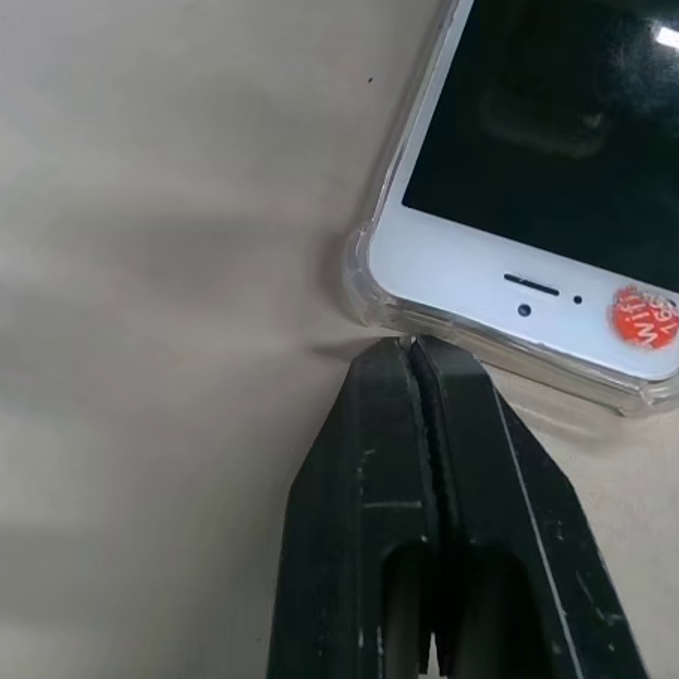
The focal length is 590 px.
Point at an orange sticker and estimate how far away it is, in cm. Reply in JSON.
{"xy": [648, 317], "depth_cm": 9.5}
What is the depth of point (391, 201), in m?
0.099
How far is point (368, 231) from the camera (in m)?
0.099
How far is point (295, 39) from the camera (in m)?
0.117
